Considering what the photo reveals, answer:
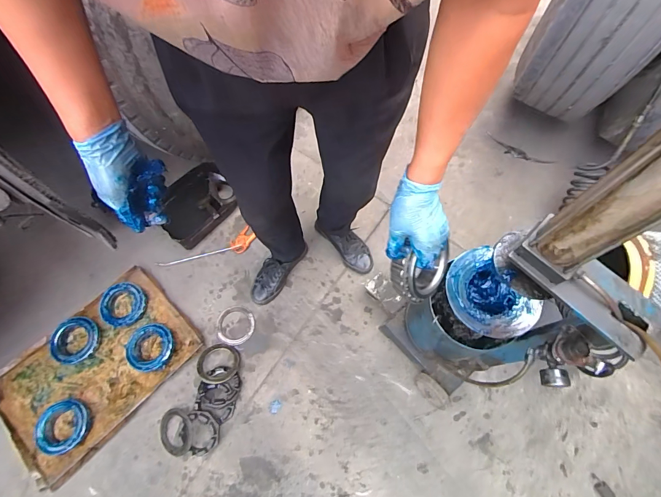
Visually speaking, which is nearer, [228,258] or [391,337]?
[391,337]

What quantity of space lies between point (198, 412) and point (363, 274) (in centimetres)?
64.3

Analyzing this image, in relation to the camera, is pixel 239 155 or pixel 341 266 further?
pixel 341 266

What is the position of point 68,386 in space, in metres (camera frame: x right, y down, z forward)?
(-0.798, 0.420, 1.056)

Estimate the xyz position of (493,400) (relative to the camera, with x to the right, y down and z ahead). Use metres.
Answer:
(0.483, 0.448, 1.026)

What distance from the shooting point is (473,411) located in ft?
3.318

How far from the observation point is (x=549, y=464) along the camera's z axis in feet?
3.154

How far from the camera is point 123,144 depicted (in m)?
0.444

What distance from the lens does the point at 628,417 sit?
1009 mm

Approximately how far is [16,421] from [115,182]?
1.032 m

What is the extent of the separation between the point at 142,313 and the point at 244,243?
1.282 ft

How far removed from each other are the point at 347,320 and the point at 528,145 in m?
0.999

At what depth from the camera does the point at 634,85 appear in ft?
3.659

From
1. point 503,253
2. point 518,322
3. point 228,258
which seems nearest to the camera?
point 503,253

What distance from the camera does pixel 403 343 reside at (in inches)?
40.54

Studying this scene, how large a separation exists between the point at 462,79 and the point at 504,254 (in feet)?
1.058

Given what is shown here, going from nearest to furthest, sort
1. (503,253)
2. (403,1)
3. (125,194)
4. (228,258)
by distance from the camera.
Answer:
(403,1) → (125,194) → (503,253) → (228,258)

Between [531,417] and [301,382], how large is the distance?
677 mm

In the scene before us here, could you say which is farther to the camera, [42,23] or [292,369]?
[292,369]

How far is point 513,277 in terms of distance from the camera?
55.5 cm

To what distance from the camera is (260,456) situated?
38.31 inches

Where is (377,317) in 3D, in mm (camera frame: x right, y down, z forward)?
(152, 221, 1118)

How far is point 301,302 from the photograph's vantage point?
1.138 m
